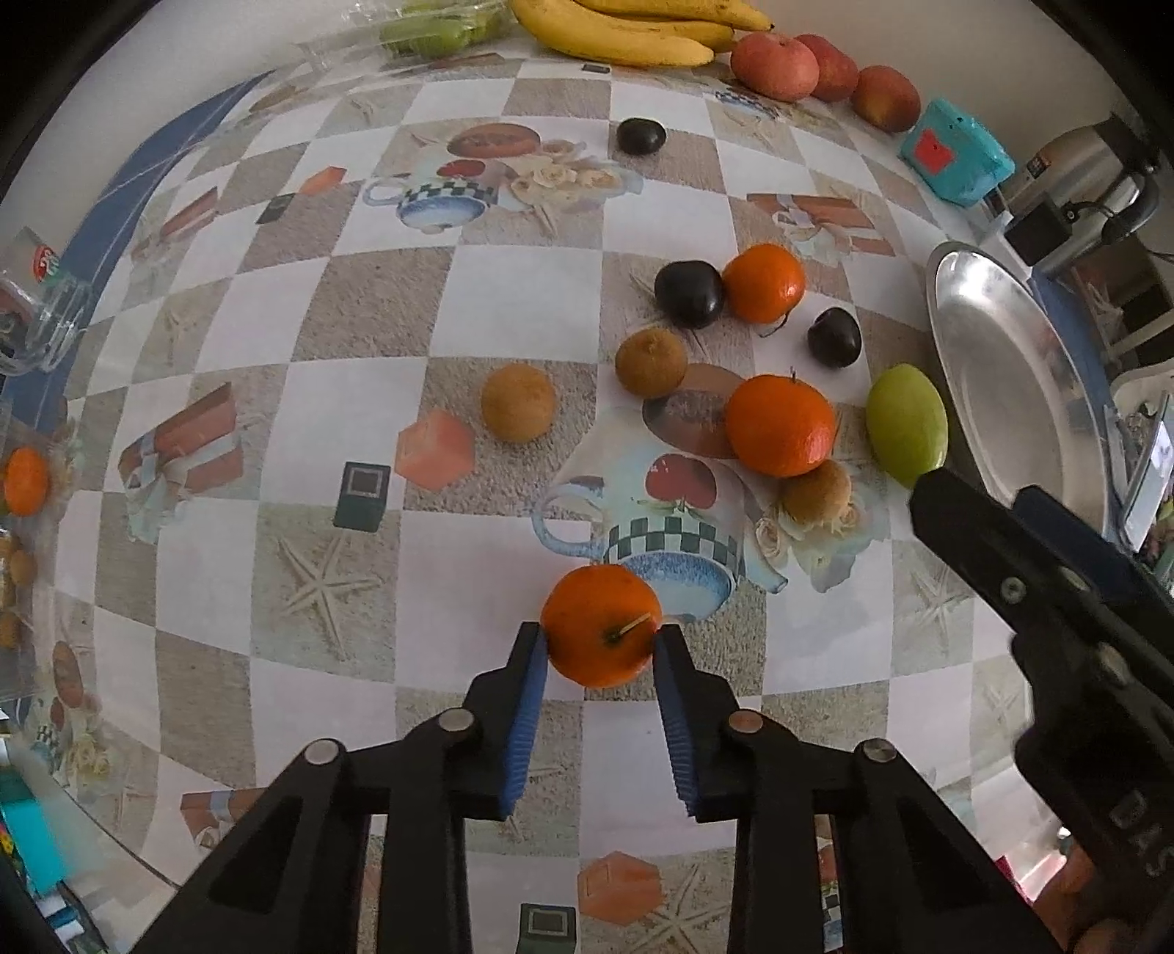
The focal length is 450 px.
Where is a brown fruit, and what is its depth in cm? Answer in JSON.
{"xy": [519, 402], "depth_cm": 13.8}
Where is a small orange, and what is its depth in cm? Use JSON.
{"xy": [764, 282], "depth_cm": 15.0}
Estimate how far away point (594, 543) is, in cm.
15.3
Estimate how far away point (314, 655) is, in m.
0.136
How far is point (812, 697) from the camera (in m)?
0.152
